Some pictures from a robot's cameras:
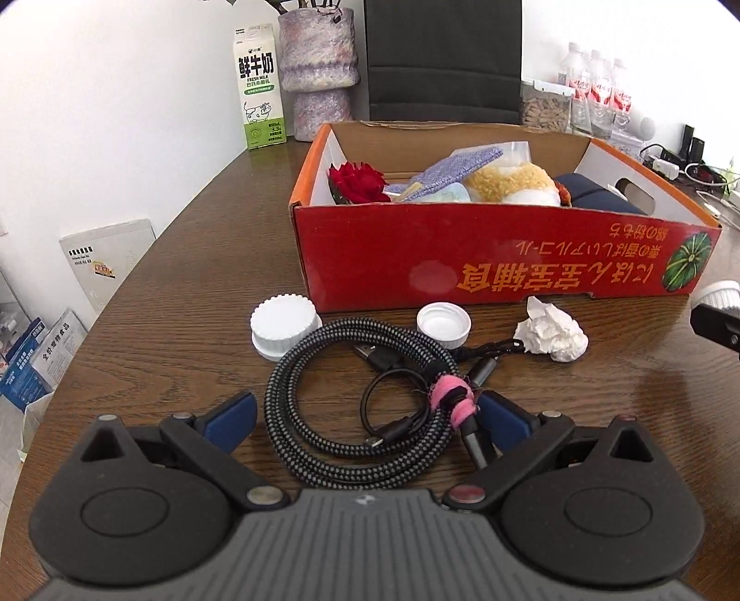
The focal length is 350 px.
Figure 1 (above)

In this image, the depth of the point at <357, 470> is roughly 0.12 meters.
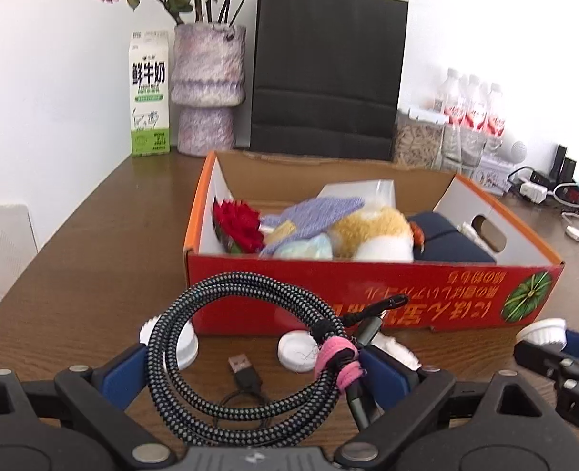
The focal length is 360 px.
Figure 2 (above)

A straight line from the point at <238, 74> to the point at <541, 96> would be 0.75 meters long.
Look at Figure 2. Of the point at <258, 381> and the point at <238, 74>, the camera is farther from the point at <238, 74>.
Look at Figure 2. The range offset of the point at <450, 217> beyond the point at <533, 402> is 0.37 meters.
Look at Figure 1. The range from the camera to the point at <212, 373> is 0.18 meters.
